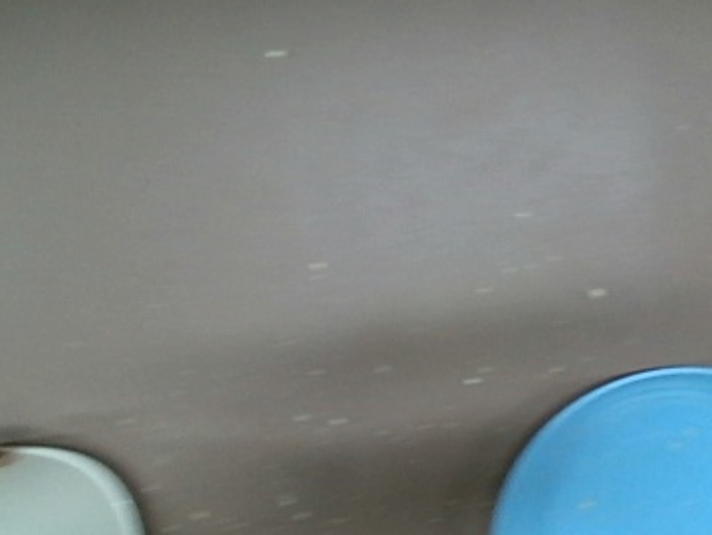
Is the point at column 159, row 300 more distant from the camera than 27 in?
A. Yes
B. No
B
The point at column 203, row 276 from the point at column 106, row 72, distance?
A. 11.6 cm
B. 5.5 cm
A
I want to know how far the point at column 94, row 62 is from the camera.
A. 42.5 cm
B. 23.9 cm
A
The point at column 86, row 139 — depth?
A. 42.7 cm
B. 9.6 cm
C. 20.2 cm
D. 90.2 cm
A
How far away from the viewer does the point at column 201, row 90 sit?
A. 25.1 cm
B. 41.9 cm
B
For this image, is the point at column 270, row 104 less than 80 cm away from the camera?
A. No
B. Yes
B
